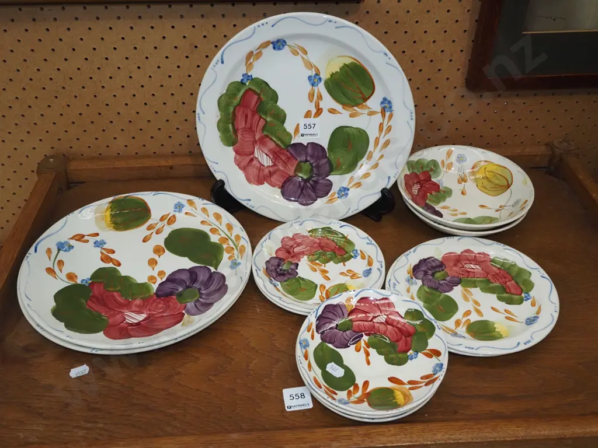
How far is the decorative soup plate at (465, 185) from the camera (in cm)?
72.2
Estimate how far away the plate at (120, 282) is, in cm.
64.8
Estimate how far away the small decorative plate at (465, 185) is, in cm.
72.2
